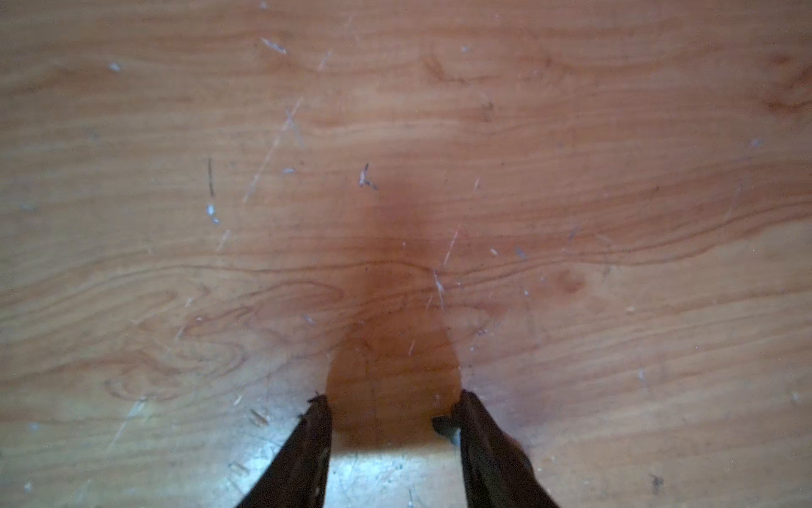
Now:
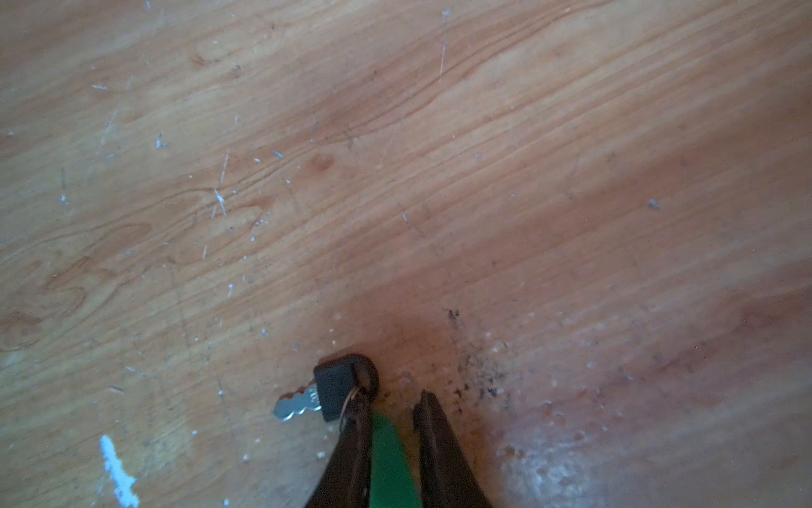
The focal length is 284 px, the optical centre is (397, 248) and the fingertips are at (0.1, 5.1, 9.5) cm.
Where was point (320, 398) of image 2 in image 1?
out of view
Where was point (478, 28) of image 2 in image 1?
[780, 179]
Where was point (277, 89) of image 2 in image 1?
[536, 163]
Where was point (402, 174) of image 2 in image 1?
[652, 326]
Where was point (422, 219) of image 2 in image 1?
[657, 381]
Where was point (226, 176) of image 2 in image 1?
[451, 260]
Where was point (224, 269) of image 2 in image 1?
[433, 375]
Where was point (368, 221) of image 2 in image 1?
[603, 367]
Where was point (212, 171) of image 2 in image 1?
[434, 246]
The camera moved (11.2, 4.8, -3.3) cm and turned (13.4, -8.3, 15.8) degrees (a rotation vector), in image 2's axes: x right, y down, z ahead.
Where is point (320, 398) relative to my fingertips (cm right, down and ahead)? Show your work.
Same point in image 1: out of view, so can't triangulate
Estimated depth ≈ 10.1 cm
Right of the camera ≈ -2.7 cm
Down from the camera ≈ 5.0 cm
From the fingertips = (right, down, depth) - fingertips = (-2.7, 5.0, 10.1) - (0.1, 5.1, 9.5) = (-2.8, -0.1, 0.6) cm
Between the fingers? maybe
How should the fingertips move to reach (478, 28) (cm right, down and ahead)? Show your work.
Same point in image 1: (780, 179)
Lens distortion: small
Without the rotation = (780, 179) rotated by (-13.4, 8.3, -15.8) degrees = (850, 117)
Shift in x = 850 - 478 = 372 px
Pixels from centre = 850 - 397 = 453 px
Depth = (focal length × move right - pixels from centre × move ahead) / shift = (284 × 11.2 - 453 × (-3.3)) / 372 = (3180.8 - (-1494.9)) / 372 = 4675.7 / 372 = 12.6 cm
Right of the camera ≈ 3.6 cm
Down from the camera ≈ -9.1 cm
From the fingertips = (right, down, depth) - fingertips = (3.6, -9.1, 12.6) - (0.1, 5.1, 9.5) = (3.5, -14.2, 3.1) cm
Between the fingers? no
